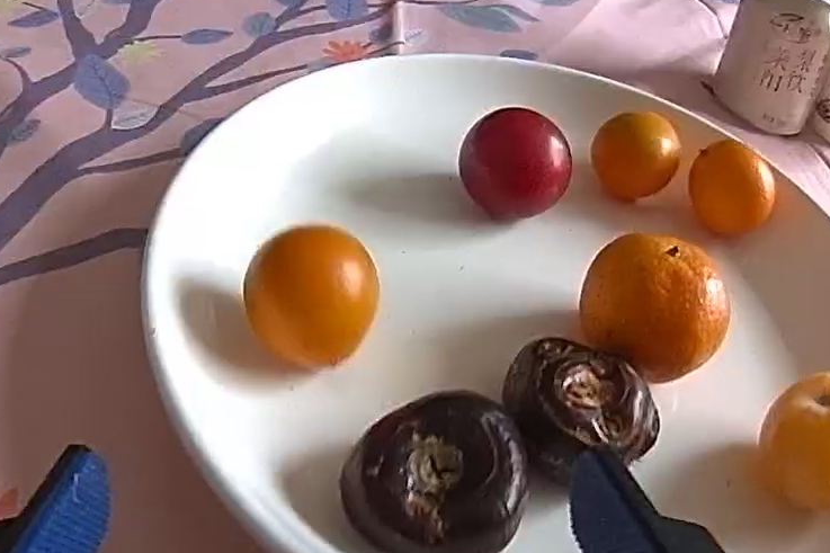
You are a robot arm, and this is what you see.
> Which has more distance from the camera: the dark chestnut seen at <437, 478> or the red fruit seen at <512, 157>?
red fruit
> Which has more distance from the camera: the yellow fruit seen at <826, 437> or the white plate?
white plate
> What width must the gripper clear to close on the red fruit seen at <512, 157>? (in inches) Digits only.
1.6
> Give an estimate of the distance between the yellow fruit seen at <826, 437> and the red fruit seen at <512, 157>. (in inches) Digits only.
5.4
